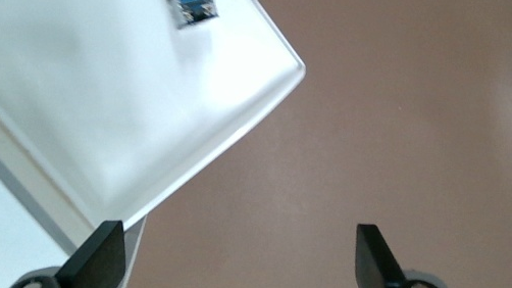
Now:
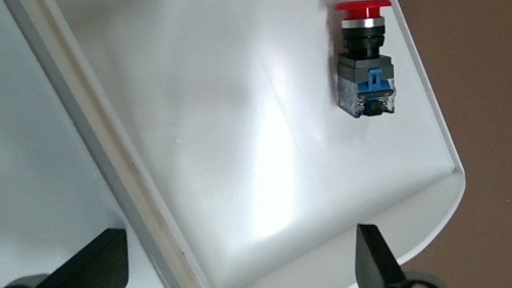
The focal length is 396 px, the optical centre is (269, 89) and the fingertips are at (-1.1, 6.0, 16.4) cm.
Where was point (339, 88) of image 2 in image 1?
[175, 11]
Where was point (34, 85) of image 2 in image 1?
out of view
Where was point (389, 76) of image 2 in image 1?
out of view
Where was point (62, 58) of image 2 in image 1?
out of view
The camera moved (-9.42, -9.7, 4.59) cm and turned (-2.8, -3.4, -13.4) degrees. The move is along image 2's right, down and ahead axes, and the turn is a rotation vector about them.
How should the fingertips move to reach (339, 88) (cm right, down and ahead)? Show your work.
Same point in image 1: (175, 11)
Lens distortion: small
Corrected for the turn = (175, 11) rotated by (2.8, 3.4, 13.4) degrees = (221, -25)
Parallax in x = 221 - 339 = -118 px
Pixels from centre = 221 - 269 = -48 px
Depth = (focal length * move right - pixels from centre * move ahead) / parallax = (396 * (-9.42) - (-48) * 4.59) / (-118) = (-3730.32 - (-220.32)) / (-118) = -3510 / (-118) = 29.7 cm
Right of the camera = (x - centre x) * depth / focal length = (339 - 269) * 29.7 / 396 = 5.2 cm
Down from the camera = (y - centre y) * depth / focal length = (88 - 89) * 29.7 / 396 = -0.1 cm
Offset = (right, down, depth) - fingertips = (5.2, -0.1, 29.7) - (-1.1, 6.0, 16.4) = (6.3, -6.1, 13.3) cm
If I closed now, would that point be between the fingertips? no
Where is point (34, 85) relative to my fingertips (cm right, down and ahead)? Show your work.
Same point in image 1: out of view, so can't triangulate
Depth by eye ≈ 14.5 cm
Right of the camera = (x - centre x) * depth / focal length = (34 - 269) * 14.5 / 396 = -8.6 cm
Down from the camera = (y - centre y) * depth / focal length = (85 - 89) * 14.5 / 396 = -0.1 cm
Offset = (right, down, depth) - fingertips = (-8.6, -0.1, 14.5) - (-1.1, 6.0, 16.4) = (-7.5, -6.1, -1.9) cm
If I closed now, would that point be between the fingertips? no
